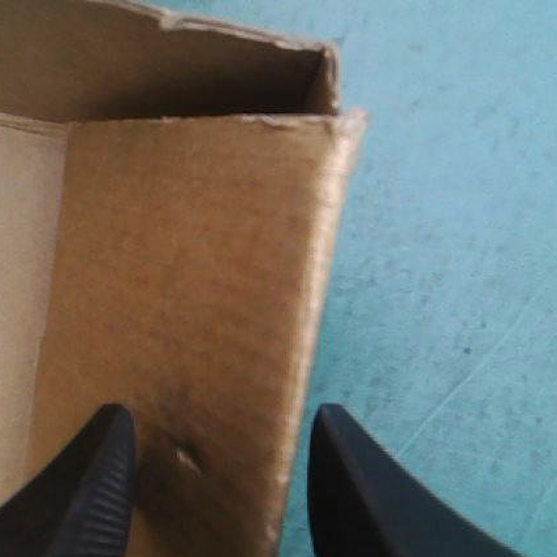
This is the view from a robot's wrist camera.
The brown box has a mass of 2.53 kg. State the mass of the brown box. 2.53 kg
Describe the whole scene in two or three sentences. A brown box with an open end fills the left side of the view, resting on a worn blue-green surface with specks and faint scratches. Two dark, blurry gripper fingers reach in from the bottom edge, one in front of the box and the other by its right edge.
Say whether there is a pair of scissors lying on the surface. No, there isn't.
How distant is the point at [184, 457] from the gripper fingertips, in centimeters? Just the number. 0.8
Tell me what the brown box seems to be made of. It seems to be made of cardboard.
